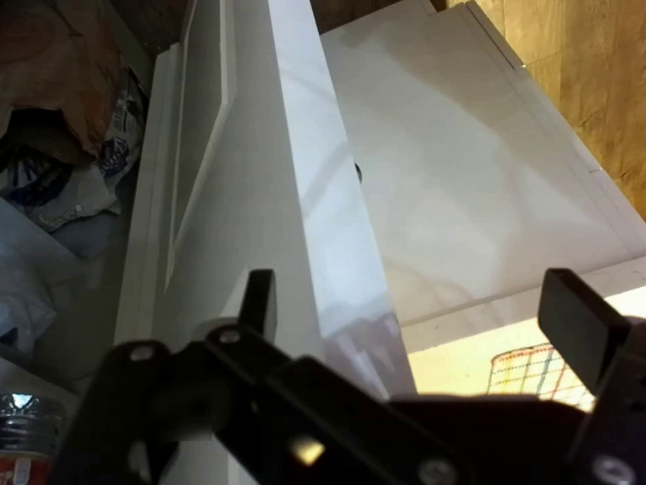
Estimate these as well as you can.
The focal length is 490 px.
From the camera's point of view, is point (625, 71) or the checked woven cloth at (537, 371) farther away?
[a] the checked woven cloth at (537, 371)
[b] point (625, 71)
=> [b] point (625, 71)
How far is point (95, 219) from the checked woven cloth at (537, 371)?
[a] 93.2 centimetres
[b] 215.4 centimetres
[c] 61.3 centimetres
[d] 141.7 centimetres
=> [a] 93.2 centimetres
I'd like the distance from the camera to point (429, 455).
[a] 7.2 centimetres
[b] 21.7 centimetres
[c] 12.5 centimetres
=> [a] 7.2 centimetres
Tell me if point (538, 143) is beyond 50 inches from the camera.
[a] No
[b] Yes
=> [a] No
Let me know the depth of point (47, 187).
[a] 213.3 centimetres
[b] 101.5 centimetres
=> [b] 101.5 centimetres
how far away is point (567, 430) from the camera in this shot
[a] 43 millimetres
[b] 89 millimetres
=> [b] 89 millimetres
